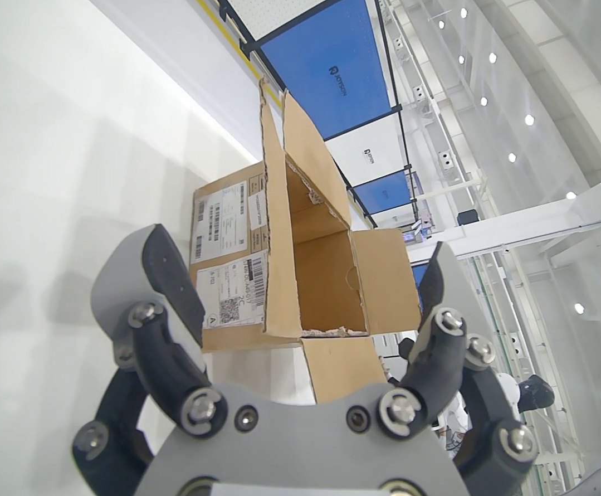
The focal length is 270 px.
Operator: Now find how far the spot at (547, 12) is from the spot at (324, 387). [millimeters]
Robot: 6818 millimeters.
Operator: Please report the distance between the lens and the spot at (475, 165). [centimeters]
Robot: 587.3 centimeters.
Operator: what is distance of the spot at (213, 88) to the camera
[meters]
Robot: 1.661 meters.
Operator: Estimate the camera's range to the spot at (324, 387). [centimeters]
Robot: 27.8 centimeters.
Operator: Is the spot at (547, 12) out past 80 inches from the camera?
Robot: Yes.
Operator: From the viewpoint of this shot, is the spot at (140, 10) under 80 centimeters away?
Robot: No.
